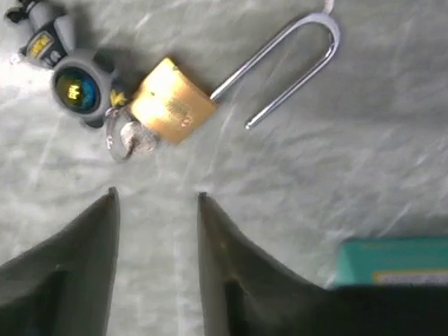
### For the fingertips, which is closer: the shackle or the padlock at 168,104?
The padlock

